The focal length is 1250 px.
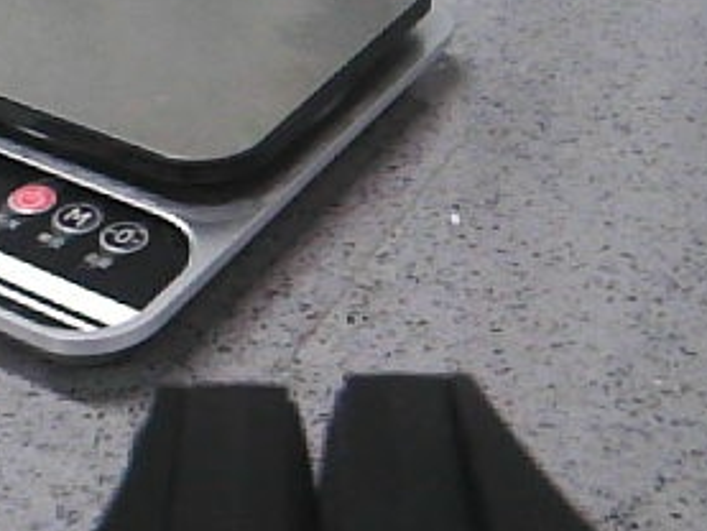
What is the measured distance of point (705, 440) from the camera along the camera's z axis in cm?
30.2

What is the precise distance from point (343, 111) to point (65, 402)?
0.122 meters

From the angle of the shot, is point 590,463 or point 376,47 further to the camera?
point 376,47

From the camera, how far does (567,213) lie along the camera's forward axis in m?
0.370

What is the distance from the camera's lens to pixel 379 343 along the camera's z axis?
0.320m

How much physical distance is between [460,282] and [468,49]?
0.134 m

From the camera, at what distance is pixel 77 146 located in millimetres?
331

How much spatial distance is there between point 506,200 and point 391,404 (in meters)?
0.269

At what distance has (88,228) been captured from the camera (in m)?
0.313

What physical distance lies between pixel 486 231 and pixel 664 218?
0.178 ft

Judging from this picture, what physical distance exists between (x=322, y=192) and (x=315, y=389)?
83 millimetres

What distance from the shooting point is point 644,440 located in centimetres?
30.0

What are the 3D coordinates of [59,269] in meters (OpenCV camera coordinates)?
(-0.070, 0.001, 0.300)

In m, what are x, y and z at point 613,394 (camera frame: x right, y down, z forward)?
(0.062, 0.030, 0.311)

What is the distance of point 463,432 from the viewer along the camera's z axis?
104 mm

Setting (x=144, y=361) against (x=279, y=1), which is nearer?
(x=144, y=361)

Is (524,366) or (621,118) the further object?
(621,118)

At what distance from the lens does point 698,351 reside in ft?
1.070

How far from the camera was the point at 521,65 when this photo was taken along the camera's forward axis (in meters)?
0.441

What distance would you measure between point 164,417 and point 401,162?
0.287m

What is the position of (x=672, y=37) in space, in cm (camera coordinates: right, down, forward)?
(11.8, -8.5, 46.7)
